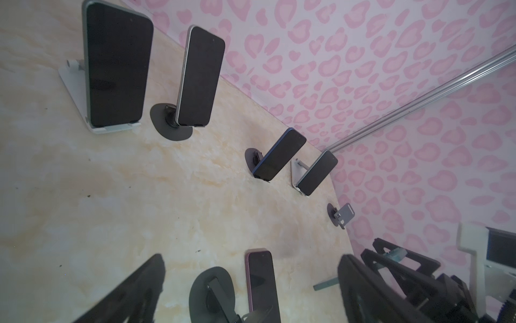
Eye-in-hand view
### alignment move for the white stand at (72, 75)?
A) 26.4 centimetres left and 7.4 centimetres down B) 26.4 centimetres right and 7.4 centimetres down C) 26.4 centimetres left and 7.4 centimetres up D) 26.4 centimetres right and 7.4 centimetres up
C) 26.4 centimetres left and 7.4 centimetres up

### To aim at the pink-edged phone, must I shift up or down in what my camera sees?
A) up B) down
B) down

### Distance from the end of the fingers to the dark stand at (176, 132), please.
A) 32.7 centimetres B) 15.9 centimetres C) 66.9 centimetres D) 7.8 centimetres
A) 32.7 centimetres

### The white stand at (72, 75) — depth?
A) 27.1 centimetres B) 14.0 centimetres C) 3.7 centimetres D) 7.2 centimetres
A) 27.1 centimetres

### Approach-axis distance from fingertips to the pink-edged phone, please.
A) 13.8 centimetres B) 8.2 centimetres
A) 13.8 centimetres

### I need to line up with the pink-edged phone. How far sideways?
A) 2.4 centimetres right B) 2.4 centimetres left
A) 2.4 centimetres right

